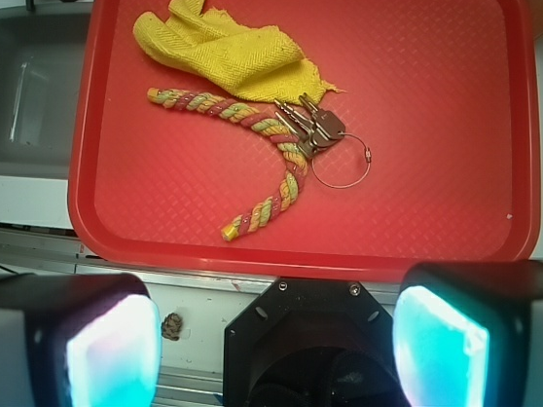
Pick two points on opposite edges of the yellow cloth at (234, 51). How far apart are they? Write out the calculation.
Actual span: about 16.8 cm
Edges: (147, 11), (324, 93)
Apparent span = sqrt((324 - 147)^2 + (93 - 11)^2) = 195 px
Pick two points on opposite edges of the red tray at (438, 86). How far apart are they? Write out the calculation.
Actual span: about 40.6 cm
Edges: (81, 97), (537, 123)
Apparent span = sqrt((537 - 81)^2 + (123 - 97)^2) = 457 px
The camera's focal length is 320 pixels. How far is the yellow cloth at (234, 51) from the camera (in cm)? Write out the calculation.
Depth = focal length * actual span / apparent span = 320 * 16.8 / 195 = 27.6 cm
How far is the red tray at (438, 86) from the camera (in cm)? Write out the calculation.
Depth = focal length * actual span / apparent span = 320 * 40.6 / 457 = 28.4 cm
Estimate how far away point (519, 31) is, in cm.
27.2
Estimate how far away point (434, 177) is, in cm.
27.7
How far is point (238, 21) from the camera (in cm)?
29.5
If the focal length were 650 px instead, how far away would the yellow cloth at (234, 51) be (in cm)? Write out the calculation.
Depth = focal length * actual span / apparent span = 650 * 16.8 / 195 = 56.0 cm
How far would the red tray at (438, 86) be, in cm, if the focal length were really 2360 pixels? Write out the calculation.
Depth = focal length * actual span / apparent span = 2360 * 40.6 / 457 = 209.7 cm
